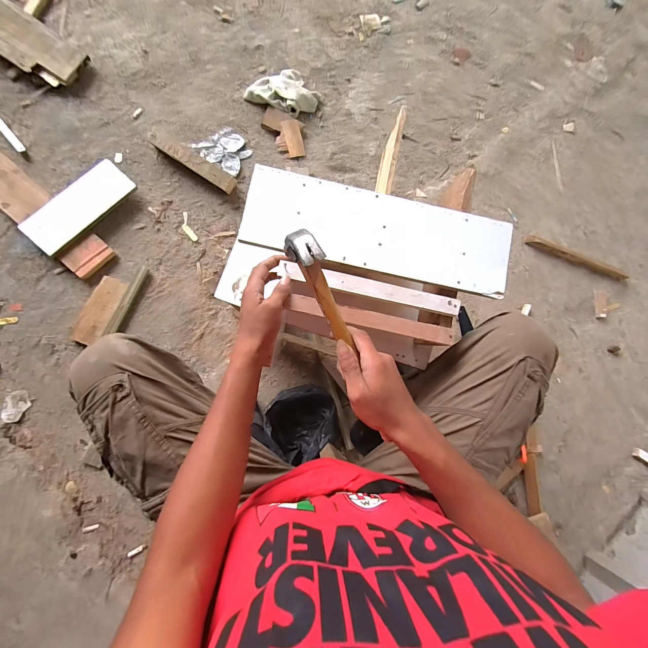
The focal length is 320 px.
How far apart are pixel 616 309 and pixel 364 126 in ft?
3.11

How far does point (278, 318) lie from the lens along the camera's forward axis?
0.42m

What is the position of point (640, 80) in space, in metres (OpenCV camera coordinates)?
(1.095, -0.844, 1.104)

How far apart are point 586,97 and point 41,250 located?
167.6 cm

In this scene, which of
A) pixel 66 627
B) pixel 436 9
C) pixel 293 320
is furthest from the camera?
pixel 436 9

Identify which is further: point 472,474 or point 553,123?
point 553,123

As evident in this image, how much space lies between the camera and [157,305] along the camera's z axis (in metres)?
0.81

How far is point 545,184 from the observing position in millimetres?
1002

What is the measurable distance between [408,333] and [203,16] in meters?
1.12

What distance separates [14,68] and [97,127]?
236 millimetres

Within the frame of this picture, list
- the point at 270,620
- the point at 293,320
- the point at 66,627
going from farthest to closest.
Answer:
the point at 66,627, the point at 293,320, the point at 270,620

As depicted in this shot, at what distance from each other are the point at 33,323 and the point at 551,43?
178.1 cm

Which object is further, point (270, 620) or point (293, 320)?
point (293, 320)

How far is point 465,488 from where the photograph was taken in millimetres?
345

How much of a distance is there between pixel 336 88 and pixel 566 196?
31.35 inches

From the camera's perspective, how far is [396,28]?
1010mm

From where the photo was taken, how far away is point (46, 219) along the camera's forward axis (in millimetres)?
765

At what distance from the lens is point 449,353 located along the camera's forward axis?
1.751 ft

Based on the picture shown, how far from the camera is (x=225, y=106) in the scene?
2.968ft

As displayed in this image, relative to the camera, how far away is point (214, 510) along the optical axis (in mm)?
329

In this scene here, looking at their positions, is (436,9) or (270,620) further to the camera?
(436,9)

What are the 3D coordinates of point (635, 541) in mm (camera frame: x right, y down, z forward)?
(815, 569, 834)

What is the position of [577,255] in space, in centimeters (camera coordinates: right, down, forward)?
(75.9, -20.6, 95.5)
